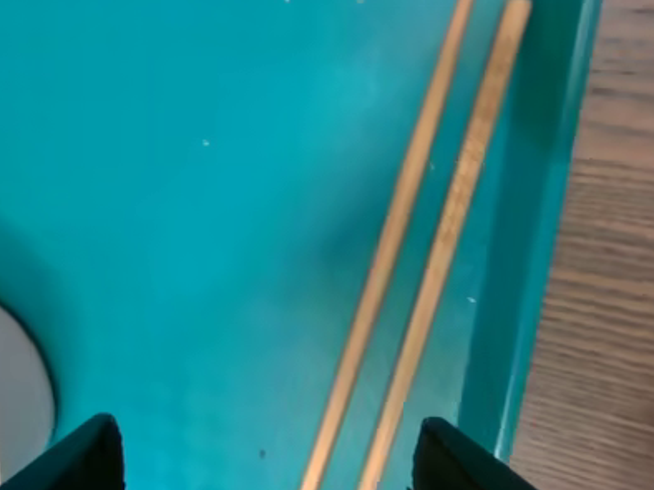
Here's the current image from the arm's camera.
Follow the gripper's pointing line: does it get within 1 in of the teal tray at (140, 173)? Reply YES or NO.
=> NO.
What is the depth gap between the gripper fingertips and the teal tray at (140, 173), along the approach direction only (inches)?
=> 5.0
